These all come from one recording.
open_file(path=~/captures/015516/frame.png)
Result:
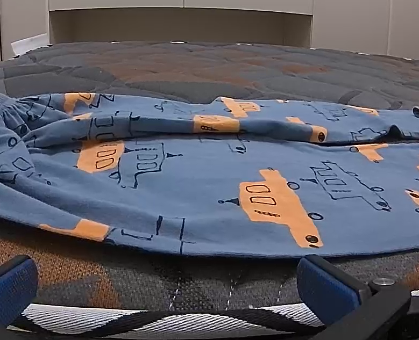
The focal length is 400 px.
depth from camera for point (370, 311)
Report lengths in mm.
82 millimeters
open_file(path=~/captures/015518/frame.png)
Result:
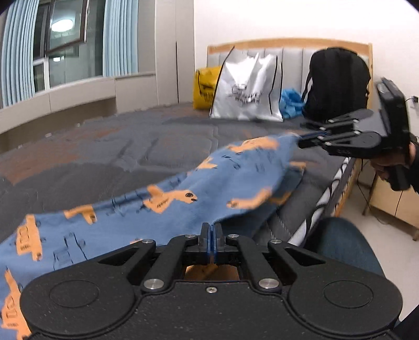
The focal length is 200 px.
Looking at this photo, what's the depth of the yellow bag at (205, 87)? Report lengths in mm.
956 millimeters
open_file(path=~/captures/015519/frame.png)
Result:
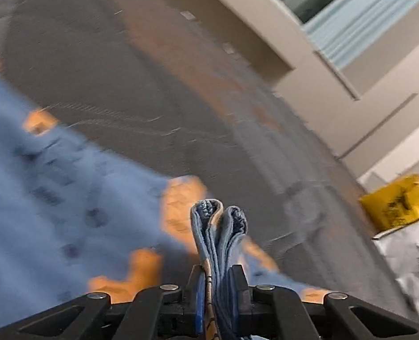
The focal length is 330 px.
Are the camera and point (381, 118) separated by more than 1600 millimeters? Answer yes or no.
yes
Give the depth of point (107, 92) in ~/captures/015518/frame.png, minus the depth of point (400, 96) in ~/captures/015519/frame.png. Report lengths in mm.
-458 millimeters
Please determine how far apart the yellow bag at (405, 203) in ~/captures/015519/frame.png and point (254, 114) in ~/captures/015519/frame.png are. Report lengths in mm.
626 millimeters
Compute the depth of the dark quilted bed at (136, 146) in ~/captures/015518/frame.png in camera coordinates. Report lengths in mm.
519 millimeters
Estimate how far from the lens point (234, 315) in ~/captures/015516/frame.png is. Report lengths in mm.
169 millimeters
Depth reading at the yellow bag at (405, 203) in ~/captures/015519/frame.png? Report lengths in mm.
974 millimeters
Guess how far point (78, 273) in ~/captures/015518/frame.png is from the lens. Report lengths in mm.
55 millimeters
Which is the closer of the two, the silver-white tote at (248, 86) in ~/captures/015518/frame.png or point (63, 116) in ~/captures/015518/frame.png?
the silver-white tote at (248, 86) in ~/captures/015518/frame.png
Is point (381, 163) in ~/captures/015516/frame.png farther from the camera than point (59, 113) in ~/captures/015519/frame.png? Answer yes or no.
yes
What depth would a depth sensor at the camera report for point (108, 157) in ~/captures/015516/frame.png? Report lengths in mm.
319 millimeters
